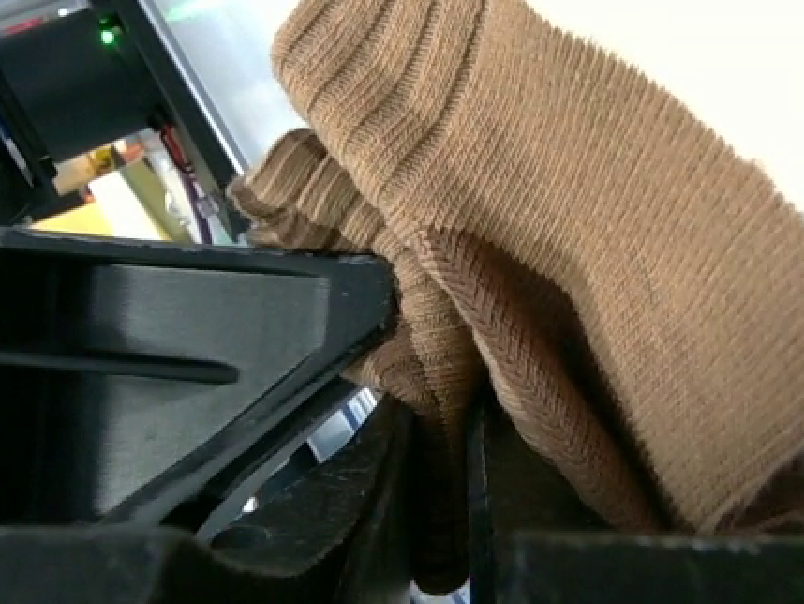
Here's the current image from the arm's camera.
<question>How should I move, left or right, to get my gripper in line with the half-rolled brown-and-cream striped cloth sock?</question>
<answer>right</answer>
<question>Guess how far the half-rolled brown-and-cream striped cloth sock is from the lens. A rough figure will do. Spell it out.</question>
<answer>seventy-eight millimetres</answer>
